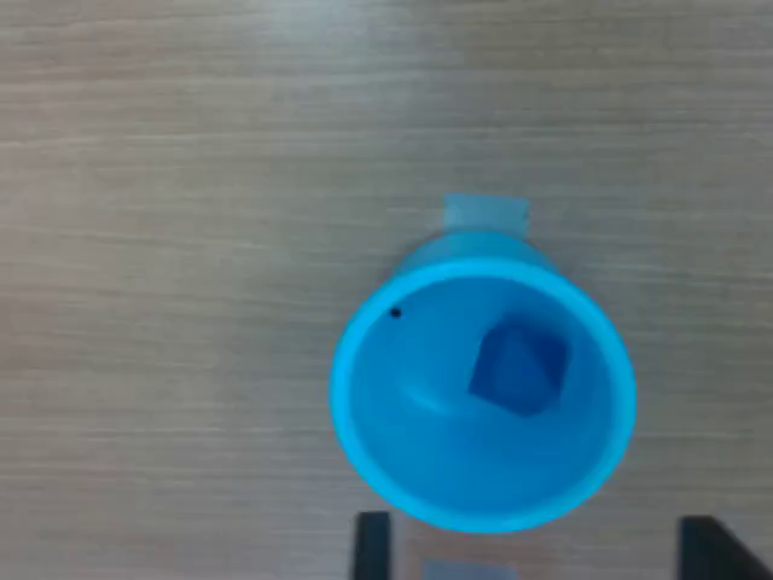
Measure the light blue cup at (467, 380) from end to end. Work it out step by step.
Real size ≈ 9.7 cm
Edge pixels: (374, 294), (590, 494)
Size in pixels = √((590 − 374)² + (494 − 294)²) = 294 px
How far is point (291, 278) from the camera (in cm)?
31.3
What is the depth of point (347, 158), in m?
0.295
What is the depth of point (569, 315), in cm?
28.8
